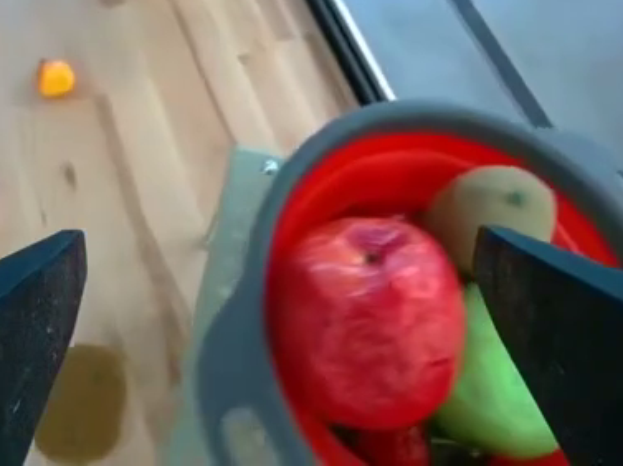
Q: From the camera's viewpoint, would 'go left of the kiwi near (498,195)' be a good hint for finding the red apple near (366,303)?
A: yes
Q: Explaining to a person looking back at the camera: is the red apple on their right or left relative to the kiwi?
A: right
